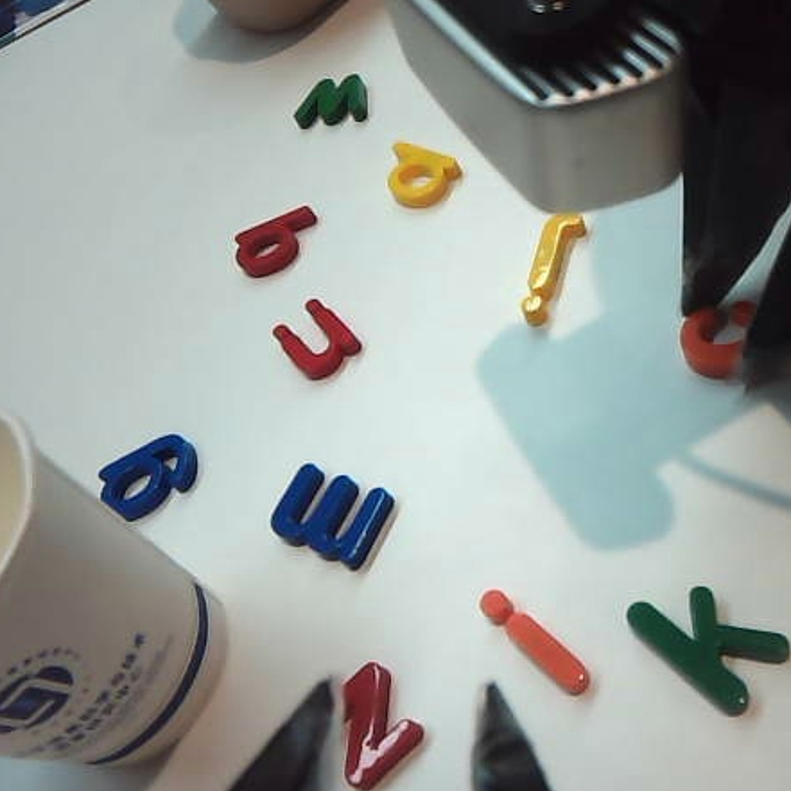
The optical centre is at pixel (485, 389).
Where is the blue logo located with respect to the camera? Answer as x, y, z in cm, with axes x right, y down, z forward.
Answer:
(-9.1, 6.3, 16.7)
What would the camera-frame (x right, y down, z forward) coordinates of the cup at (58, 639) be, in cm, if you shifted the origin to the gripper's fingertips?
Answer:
(-7.7, 1.3, 7.1)
